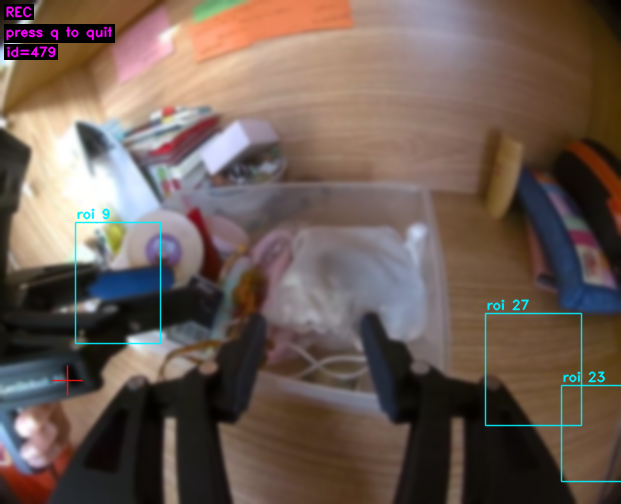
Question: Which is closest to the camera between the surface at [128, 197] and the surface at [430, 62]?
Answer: surface at [430, 62]

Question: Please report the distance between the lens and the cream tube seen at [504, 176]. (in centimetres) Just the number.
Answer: 20.2

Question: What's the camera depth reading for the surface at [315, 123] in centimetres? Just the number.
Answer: 28.1

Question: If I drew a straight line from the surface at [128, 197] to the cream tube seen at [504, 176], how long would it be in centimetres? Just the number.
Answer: 46.6

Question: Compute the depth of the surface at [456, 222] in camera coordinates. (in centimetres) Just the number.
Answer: 25.1

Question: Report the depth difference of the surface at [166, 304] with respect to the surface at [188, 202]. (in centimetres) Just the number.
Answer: -14.0

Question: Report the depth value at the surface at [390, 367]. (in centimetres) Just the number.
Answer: 7.5

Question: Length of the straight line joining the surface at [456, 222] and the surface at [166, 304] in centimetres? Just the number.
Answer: 28.3

